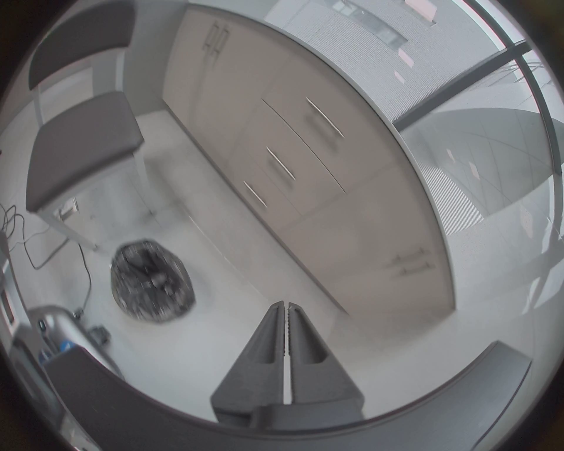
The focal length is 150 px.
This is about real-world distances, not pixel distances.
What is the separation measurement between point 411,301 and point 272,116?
40.16 inches

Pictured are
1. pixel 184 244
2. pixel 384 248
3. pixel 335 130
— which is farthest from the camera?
pixel 184 244

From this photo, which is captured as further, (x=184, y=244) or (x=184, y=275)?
(x=184, y=244)

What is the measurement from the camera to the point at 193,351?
48.1cm

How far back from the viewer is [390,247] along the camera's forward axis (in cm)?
49.8

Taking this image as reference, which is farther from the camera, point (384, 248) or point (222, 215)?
point (222, 215)

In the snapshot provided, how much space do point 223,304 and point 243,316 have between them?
117mm

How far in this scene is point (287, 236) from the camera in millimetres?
779

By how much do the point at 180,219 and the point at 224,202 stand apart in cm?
26.5

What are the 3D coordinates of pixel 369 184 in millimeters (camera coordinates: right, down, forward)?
(269, -127, 424)

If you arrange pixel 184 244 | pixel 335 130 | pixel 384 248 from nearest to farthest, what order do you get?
pixel 335 130 < pixel 384 248 < pixel 184 244

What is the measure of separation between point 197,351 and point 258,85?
1072 millimetres

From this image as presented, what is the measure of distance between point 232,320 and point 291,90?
3.085 feet

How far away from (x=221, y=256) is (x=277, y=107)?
0.684 meters

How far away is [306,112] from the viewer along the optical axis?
0.393 m

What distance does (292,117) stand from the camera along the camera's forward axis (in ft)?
1.385

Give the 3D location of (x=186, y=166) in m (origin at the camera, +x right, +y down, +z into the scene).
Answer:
(-0.567, -0.349, 0.772)

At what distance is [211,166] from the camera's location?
0.874m

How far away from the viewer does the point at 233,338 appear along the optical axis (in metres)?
0.602

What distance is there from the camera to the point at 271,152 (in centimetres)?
53.8

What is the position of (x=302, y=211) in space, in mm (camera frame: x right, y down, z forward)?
(85, -58, 632)

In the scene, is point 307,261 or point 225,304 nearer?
point 225,304

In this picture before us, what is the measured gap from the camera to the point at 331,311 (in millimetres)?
1001
